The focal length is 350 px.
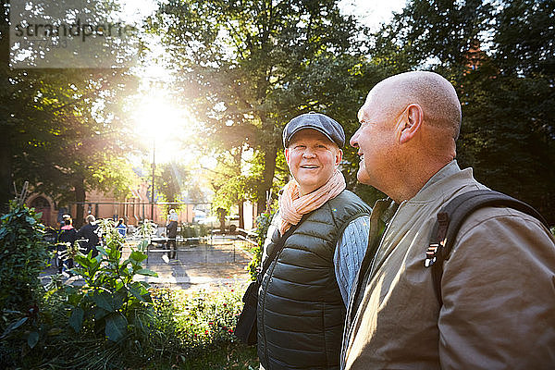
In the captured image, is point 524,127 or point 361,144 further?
point 524,127

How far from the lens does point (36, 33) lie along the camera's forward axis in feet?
46.7

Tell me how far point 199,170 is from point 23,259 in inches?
1024

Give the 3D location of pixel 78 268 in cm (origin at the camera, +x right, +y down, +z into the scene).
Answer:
(-250, 105, 443)

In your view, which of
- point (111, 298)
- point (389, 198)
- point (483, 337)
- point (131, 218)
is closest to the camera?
point (483, 337)

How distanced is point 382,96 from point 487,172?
750 inches

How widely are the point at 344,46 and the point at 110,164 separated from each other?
16.4 meters

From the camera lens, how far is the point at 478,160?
18203 millimetres

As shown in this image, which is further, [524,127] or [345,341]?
[524,127]

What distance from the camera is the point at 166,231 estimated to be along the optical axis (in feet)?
51.3

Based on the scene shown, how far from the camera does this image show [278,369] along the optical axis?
6.57 feet

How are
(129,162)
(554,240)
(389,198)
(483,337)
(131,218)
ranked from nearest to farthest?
1. (483,337)
2. (554,240)
3. (389,198)
4. (129,162)
5. (131,218)

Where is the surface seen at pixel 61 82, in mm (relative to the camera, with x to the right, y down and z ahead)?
(-9141, -4326, 14984)

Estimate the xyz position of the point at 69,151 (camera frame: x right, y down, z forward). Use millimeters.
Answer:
(-12289, -1998, 20953)

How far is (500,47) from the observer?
18281 mm

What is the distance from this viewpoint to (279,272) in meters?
2.10

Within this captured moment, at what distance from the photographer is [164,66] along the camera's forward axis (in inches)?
706

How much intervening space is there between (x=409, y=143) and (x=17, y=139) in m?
18.6

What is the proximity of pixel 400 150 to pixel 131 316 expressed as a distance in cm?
424

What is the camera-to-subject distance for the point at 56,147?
57.3 ft

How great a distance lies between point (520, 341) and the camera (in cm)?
76

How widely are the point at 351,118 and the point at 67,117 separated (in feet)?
44.4

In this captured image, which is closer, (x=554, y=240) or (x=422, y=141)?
(x=554, y=240)
